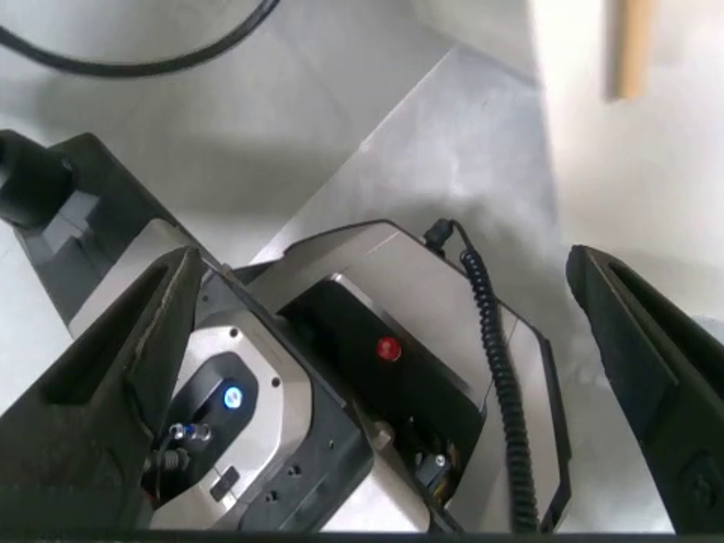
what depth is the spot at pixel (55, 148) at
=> ~60.8 cm
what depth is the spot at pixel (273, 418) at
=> ~43.4 cm
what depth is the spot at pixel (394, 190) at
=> ~94.7 cm
